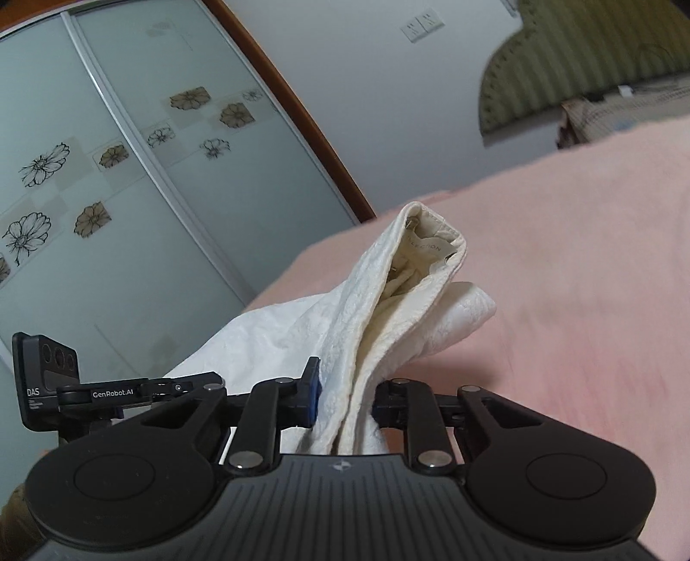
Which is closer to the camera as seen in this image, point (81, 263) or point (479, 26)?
point (81, 263)

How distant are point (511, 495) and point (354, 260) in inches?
23.50

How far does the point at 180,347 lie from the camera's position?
0.94 m

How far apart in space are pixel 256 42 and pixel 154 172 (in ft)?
3.29

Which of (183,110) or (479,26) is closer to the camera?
(479,26)

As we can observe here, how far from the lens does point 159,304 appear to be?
91.3 centimetres

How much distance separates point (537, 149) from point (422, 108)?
52.5cm

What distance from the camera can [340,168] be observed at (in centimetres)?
159.4

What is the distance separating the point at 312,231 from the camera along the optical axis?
4.825 feet

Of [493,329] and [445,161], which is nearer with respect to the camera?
[493,329]

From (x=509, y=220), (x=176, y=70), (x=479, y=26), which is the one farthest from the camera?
(x=176, y=70)

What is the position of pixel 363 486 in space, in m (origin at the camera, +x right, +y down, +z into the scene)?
(0.004, 0.035, 0.051)

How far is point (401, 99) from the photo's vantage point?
1.24m

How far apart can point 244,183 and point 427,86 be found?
873 mm

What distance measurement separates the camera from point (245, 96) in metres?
1.30

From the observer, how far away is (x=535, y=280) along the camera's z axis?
29.7 centimetres

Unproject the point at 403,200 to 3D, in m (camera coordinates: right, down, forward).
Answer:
(0.315, -0.451, 1.581)

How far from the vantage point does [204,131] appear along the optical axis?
112.4cm

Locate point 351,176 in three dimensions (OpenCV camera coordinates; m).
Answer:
(0.053, -0.596, 1.638)

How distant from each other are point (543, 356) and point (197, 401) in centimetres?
25.1

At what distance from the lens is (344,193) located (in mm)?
1660

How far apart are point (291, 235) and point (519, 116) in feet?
3.56

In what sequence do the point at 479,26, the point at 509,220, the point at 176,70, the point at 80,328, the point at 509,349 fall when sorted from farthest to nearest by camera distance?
the point at 176,70, the point at 479,26, the point at 80,328, the point at 509,220, the point at 509,349
